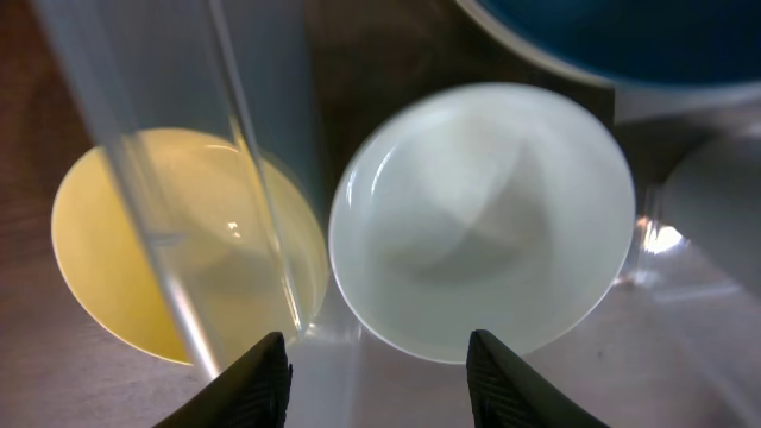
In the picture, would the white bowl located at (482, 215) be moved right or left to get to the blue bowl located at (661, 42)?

Right

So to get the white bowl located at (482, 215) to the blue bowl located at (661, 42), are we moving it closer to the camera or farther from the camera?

Closer

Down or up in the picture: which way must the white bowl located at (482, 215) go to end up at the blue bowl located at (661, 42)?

Up

